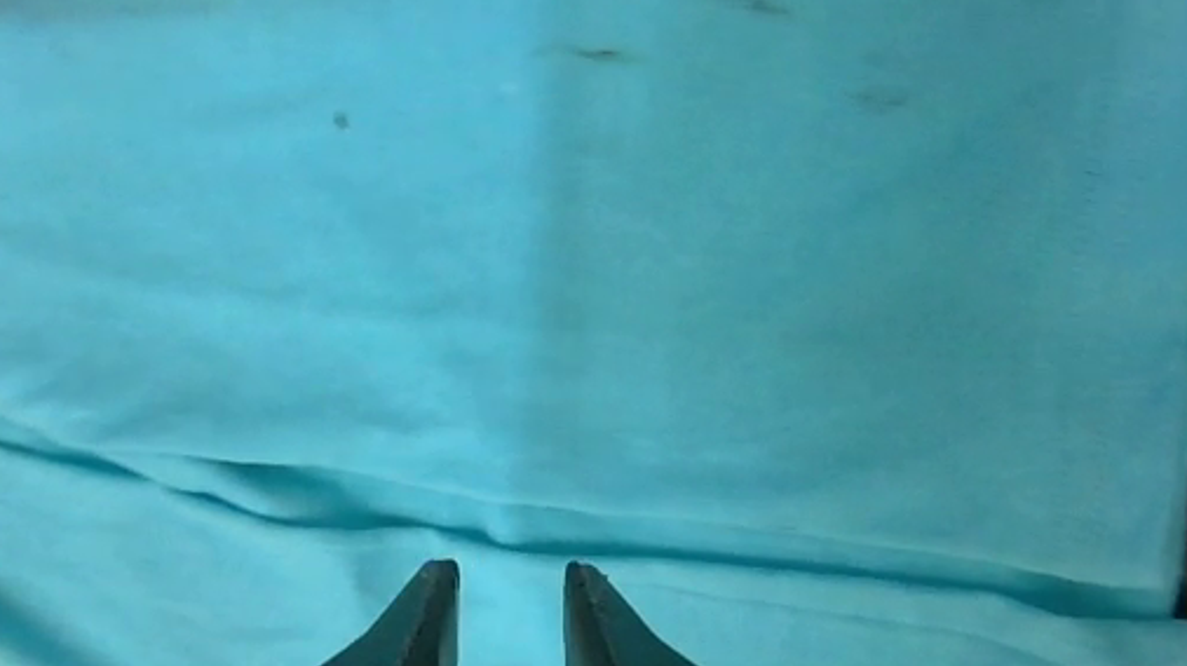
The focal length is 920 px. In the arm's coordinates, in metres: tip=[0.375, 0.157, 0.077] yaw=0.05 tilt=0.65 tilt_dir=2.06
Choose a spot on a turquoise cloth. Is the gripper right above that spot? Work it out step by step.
Turquoise cloth: at (761, 266)
Going straight down, the gripper lands at: (597, 474)
Offset right in the image ≈ 0.032 m
Offset up in the image ≈ 0.047 m
Image right, in the arm's axes = (cos(yaw), sin(yaw)) = (cos(0.05), sin(0.05)) = (0.999, 0.050)
Image up, in the arm's axes = (-sin(yaw), cos(yaw)) = (-0.050, 0.999)
Move = offset right × image right + offset up × image up = 0.032 × (0.999, 0.050) + 0.047 × (-0.050, 0.999) = (0.030, 0.049) m
New position = tip + move = (0.375, 0.157) + (0.030, 0.049) = (0.405, 0.206) m
Distance to move = √(0.030² + 0.049²) = 0.057 m
Lined up (within 0.02 m)? 0.057 ≥ 0.02, so no
